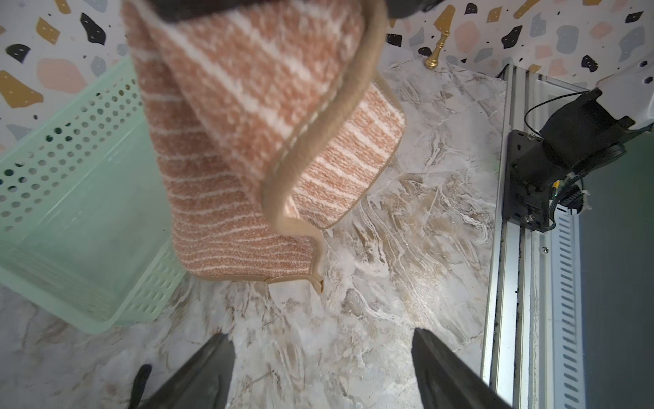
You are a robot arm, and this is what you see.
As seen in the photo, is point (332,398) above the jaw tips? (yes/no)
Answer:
No
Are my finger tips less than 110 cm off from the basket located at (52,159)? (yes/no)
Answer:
Yes
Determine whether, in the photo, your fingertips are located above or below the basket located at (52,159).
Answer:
Below
